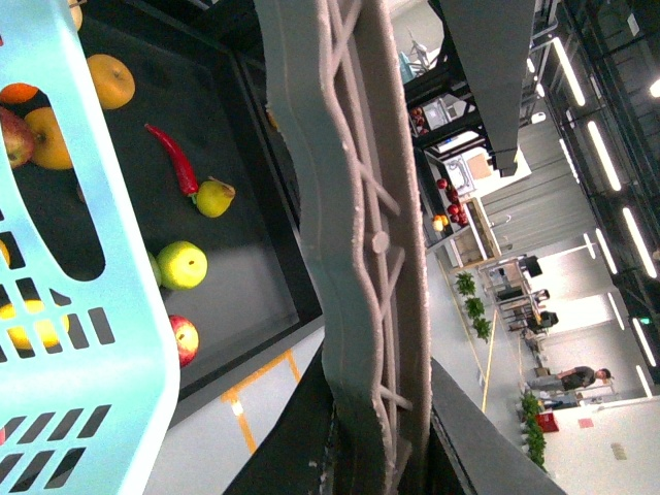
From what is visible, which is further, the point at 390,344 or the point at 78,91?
the point at 78,91

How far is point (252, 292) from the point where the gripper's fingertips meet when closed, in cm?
78.1

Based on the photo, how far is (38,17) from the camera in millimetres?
185

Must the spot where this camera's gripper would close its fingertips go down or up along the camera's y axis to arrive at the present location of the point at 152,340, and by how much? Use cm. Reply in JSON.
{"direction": "down", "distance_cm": 2.8}

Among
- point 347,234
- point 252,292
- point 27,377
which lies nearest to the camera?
point 347,234

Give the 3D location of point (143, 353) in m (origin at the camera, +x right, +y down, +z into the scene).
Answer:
(-0.103, 0.056, 0.226)

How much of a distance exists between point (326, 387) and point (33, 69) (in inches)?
8.30

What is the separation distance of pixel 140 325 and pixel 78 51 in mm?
146

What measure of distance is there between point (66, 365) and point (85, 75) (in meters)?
0.157

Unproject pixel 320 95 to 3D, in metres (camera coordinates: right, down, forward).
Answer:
(-0.001, -0.024, 0.062)

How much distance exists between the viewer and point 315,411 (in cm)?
6.8

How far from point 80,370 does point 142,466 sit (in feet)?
0.252

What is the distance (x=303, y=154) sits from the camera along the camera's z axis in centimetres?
6.5

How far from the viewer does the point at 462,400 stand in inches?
2.78

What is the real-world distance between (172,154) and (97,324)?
24.02 inches

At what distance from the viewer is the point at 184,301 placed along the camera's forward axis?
0.693 meters

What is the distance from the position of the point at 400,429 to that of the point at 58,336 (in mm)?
232

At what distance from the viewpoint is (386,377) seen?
0.222 ft

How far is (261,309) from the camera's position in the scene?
86.5cm

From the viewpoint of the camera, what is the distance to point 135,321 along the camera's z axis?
22.4 centimetres

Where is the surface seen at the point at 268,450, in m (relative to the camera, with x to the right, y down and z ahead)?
(-0.009, 0.029, 0.061)

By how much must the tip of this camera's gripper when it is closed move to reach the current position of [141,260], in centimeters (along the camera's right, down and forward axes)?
(-11.0, -1.7, 11.8)

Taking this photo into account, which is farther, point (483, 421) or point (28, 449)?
point (28, 449)

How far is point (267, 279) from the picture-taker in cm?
92.3

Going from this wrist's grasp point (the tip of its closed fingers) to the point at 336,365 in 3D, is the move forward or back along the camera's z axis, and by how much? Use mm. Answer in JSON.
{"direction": "back", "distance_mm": 35}

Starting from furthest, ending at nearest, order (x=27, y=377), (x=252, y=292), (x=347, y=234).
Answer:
(x=252, y=292) > (x=27, y=377) > (x=347, y=234)

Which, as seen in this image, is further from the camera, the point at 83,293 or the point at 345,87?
the point at 83,293
